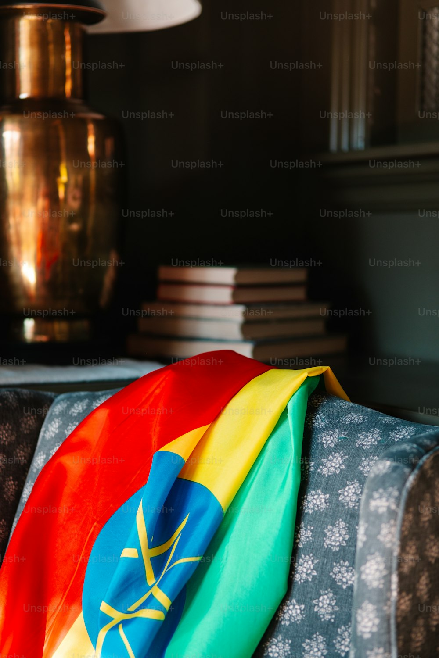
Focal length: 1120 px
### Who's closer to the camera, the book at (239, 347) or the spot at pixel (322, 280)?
The book at (239, 347).

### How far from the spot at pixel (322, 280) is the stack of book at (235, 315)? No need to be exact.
0.3 m.

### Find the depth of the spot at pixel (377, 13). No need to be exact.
1.4 m.

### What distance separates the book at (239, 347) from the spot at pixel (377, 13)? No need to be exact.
0.5 m.

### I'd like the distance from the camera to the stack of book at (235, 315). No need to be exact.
1.3 m.

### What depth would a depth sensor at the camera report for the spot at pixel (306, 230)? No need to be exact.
1.6 m.

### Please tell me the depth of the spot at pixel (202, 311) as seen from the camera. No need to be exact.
1.3 m.

